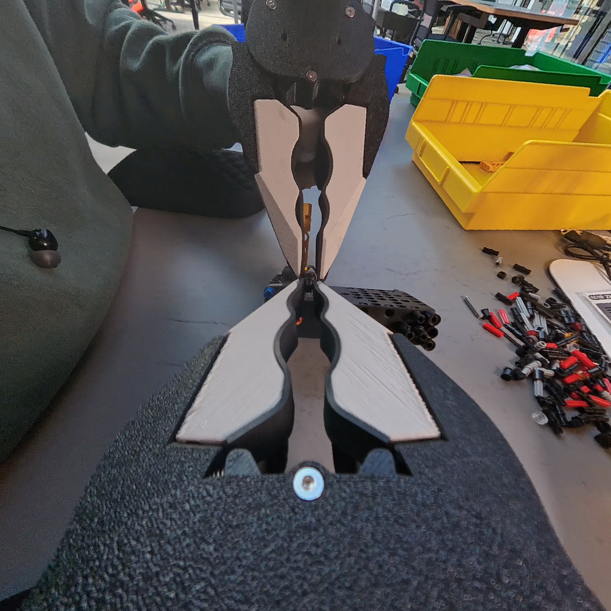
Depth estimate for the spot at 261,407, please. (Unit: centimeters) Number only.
7.0

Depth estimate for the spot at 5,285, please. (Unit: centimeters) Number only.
14.6

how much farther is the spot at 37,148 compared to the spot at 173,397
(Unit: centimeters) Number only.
10.6

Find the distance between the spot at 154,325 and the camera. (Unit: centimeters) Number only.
20.9

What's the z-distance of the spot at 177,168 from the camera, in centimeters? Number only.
32.2

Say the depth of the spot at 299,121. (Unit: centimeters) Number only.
15.6

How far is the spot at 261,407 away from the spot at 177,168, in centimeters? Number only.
34.2

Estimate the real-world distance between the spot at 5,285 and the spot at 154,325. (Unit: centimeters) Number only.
8.0

